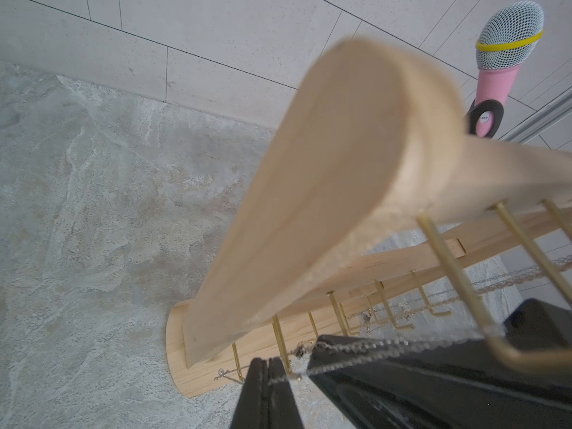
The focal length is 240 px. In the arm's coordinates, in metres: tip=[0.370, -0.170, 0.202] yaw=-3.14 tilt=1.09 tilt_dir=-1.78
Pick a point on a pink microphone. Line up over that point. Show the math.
Pink microphone: pixel (512, 31)
Spot straight below the gripper: (200, 385)
Error right in the picture ≈ 0.218 m
Error up in the picture ≈ 0.271 m
Picture right, in the arm's axes = (cos(yaw), sin(yaw)) = (cos(-3.14), sin(-3.14)) = (-1.000, -0.002)
Picture up, in the arm's axes = (-sin(yaw), cos(yaw)) = (0.002, -1.000)
Move = error right · picture right + error up · picture up = 0.218 · (-1.000, -0.002) + 0.271 · (0.002, -1.000) = (-0.217, -0.271) m
Target = tip + move = (0.370, -0.170) + (-0.217, -0.271) = (0.153, -0.441) m
Distance to move = √((-0.217)² + (-0.271)²) = 0.347 m
Already lined up (within 0.02 m)? 0.347 ≥ 0.02, so no
